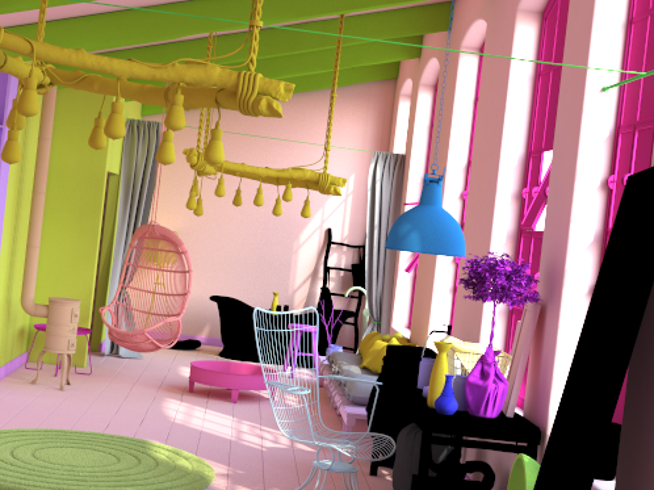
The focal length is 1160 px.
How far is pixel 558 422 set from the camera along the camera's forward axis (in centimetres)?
557

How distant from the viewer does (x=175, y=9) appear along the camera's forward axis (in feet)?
30.5

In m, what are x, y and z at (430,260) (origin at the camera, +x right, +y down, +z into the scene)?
(0.99, 0.15, 11.24)

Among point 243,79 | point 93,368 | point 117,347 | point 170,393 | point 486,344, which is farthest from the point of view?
point 117,347

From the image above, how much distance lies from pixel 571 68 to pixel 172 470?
3674 millimetres

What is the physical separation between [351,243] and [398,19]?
15.8 feet

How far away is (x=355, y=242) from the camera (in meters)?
15.7

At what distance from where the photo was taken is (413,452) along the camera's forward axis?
7.97m

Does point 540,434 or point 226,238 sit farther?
point 226,238

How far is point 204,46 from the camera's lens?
1133 cm

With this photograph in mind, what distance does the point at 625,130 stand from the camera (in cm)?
640

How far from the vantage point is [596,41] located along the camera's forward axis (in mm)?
6540

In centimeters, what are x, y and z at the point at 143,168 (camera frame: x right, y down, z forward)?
(-217, -90, 1371)

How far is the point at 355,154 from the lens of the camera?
15698mm

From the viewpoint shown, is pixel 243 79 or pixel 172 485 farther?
pixel 172 485

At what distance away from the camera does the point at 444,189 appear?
430 inches

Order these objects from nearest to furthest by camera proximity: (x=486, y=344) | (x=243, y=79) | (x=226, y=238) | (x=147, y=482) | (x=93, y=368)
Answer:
(x=243, y=79) < (x=147, y=482) < (x=486, y=344) < (x=93, y=368) < (x=226, y=238)

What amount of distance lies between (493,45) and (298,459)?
141 inches

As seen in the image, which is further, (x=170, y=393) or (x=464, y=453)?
(x=170, y=393)

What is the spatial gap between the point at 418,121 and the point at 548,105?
532 cm

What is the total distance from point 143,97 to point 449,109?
5.36m

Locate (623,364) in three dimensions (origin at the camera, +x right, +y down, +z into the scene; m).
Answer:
(1.12, 0.45, 4.49)

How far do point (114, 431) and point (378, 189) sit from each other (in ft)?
18.4
